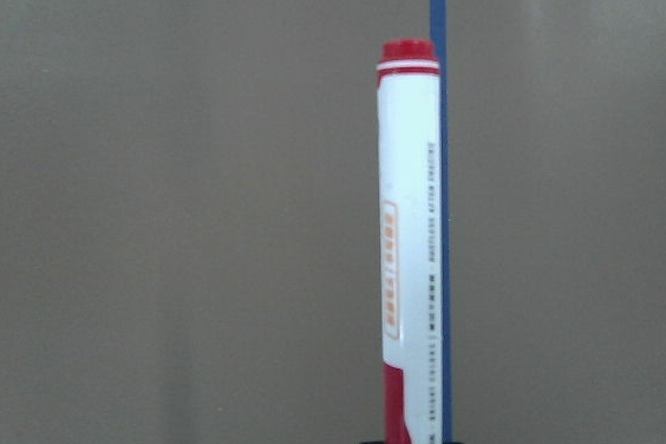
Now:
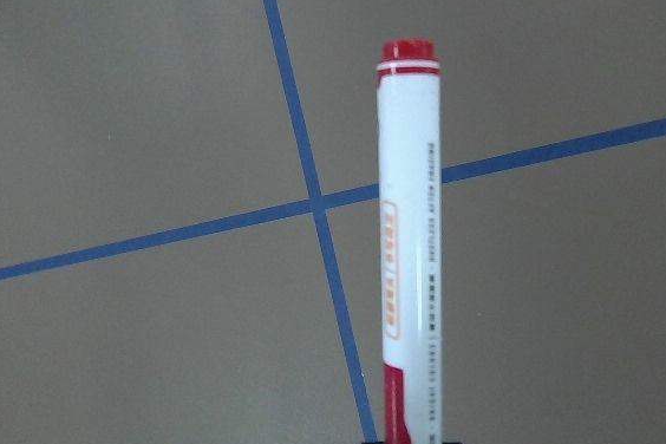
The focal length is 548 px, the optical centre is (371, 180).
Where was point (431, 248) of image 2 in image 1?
moved
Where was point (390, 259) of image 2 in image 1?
moved
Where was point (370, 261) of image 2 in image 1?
out of view
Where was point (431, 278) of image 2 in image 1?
moved
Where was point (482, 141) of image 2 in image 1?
[3, 428]
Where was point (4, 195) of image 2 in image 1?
out of view
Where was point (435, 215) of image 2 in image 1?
moved
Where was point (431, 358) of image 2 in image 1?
moved
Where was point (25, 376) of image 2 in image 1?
out of view
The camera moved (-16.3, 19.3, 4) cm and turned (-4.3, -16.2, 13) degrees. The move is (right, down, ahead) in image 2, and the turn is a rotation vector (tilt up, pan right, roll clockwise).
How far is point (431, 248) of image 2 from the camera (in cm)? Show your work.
In image 1: it moved, so can't triangulate
Depth by eye ≈ 12.4 cm
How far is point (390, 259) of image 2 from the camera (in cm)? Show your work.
In image 1: it moved, so can't triangulate
Depth by eye ≈ 12.5 cm
